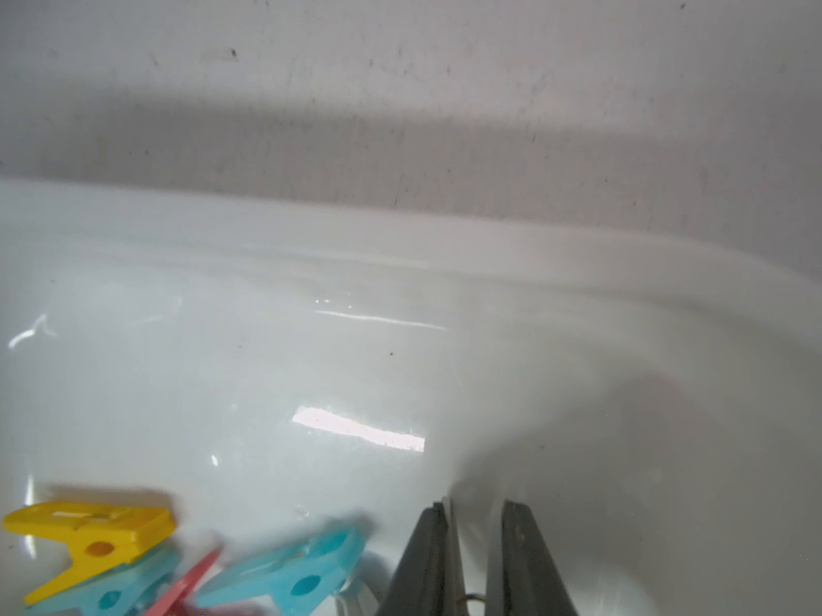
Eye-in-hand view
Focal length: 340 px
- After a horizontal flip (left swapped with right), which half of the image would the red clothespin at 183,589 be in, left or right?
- right
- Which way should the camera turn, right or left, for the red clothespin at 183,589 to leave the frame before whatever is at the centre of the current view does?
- right
